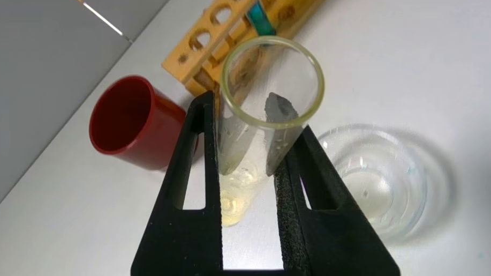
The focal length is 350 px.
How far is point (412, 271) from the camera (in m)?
0.243
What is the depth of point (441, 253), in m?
0.238
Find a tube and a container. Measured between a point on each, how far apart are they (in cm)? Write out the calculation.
Tube: at (242, 177), depth: about 11.0 cm
Container: at (375, 182), depth: about 27.7 cm
Gap across the image: about 12.7 cm
Depth gap = 27.7 - 11.0 = 16.7 cm
Straight-line distance = sqrt(gap across the image^2 + depth gap^2) = sqrt(12.7^2 + 16.7^2) = 21.0 cm
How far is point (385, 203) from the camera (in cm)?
26.8
